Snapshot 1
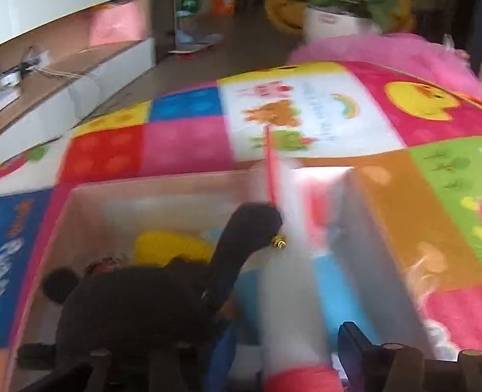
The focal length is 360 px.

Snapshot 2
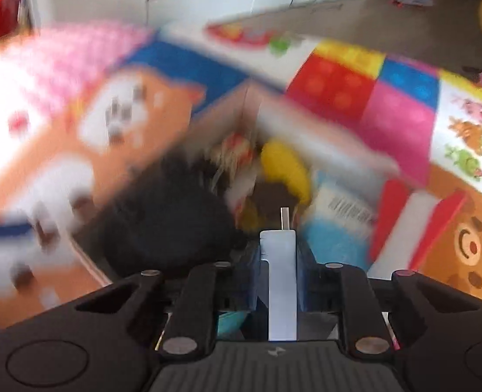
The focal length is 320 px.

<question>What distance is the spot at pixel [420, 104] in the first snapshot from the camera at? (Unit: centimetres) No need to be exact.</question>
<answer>45</answer>
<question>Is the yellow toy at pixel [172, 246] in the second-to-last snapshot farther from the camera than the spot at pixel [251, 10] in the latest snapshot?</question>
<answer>no</answer>
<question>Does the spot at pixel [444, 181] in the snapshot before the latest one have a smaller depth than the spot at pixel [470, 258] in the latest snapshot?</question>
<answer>no</answer>
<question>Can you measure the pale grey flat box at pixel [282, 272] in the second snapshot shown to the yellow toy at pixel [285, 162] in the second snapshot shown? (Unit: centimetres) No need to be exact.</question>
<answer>17</answer>
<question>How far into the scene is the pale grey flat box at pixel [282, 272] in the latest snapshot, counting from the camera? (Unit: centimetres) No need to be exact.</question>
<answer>12</answer>
